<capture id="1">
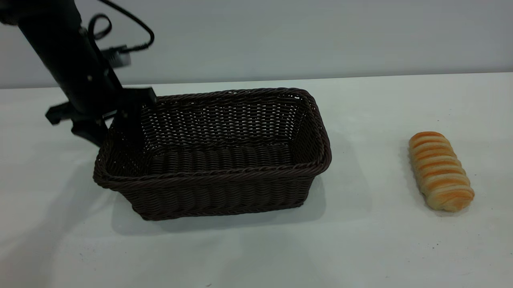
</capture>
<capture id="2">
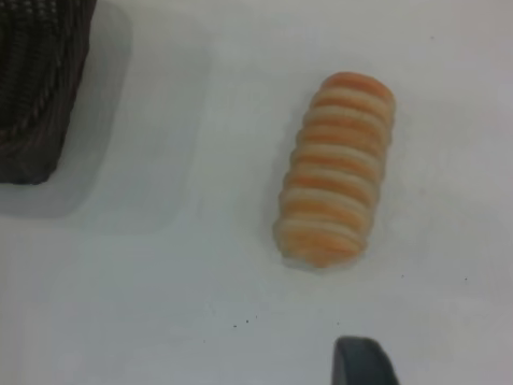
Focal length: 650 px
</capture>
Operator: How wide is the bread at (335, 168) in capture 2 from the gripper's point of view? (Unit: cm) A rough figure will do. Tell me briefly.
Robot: Probably around 6 centimeters.
